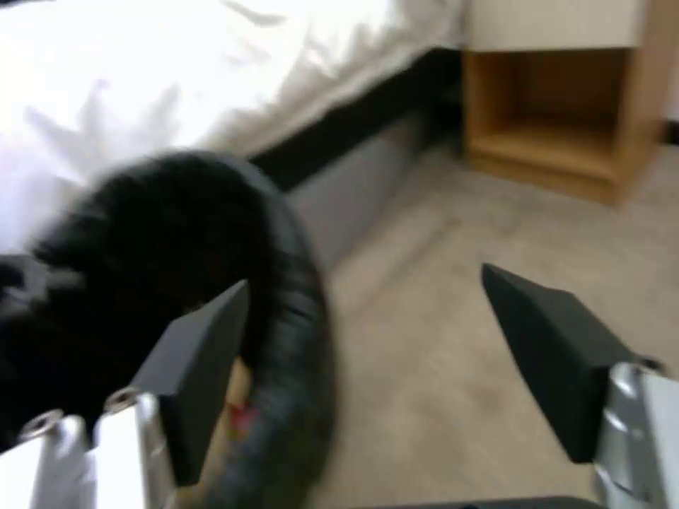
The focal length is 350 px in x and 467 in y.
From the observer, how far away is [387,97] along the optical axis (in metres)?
0.89

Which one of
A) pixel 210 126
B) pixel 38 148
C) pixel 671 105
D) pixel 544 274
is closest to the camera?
pixel 38 148

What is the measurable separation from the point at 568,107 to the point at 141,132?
1131 millimetres

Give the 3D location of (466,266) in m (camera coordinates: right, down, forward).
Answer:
(0.288, 0.028, 0.785)

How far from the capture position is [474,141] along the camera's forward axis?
104.2 cm

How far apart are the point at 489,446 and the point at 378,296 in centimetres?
33.4

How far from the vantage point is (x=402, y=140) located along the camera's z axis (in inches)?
41.87

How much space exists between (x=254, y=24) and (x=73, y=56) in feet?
0.89

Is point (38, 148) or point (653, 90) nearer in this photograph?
point (38, 148)

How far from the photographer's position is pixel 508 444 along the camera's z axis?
0.51 meters

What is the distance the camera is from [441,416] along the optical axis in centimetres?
55.8

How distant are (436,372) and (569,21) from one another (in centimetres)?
62.9

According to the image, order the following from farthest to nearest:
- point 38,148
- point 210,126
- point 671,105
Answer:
point 671,105
point 210,126
point 38,148

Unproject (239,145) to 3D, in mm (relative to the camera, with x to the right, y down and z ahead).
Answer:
(-178, -140, 622)

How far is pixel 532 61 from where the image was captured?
1076mm

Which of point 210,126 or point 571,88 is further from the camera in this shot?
point 571,88

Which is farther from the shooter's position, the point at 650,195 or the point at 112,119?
the point at 650,195

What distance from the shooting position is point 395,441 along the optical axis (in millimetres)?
546

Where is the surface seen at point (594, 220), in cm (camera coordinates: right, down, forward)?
(58.9, -5.2, 79.5)

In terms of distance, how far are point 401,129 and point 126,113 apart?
74.8 centimetres

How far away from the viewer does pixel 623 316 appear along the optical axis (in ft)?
1.99

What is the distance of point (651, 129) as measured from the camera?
84.4cm

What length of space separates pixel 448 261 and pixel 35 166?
75.0cm
